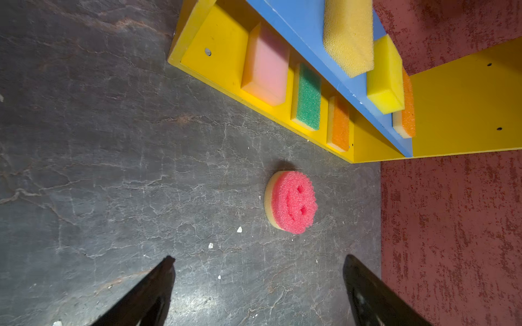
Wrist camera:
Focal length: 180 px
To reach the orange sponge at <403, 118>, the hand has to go right.
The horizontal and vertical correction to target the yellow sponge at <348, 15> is 3.7 in to the right and 5.1 in up.
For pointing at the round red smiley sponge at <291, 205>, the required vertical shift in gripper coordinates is down.
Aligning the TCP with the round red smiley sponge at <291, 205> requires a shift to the right.
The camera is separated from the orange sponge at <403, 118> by 13.1 in.
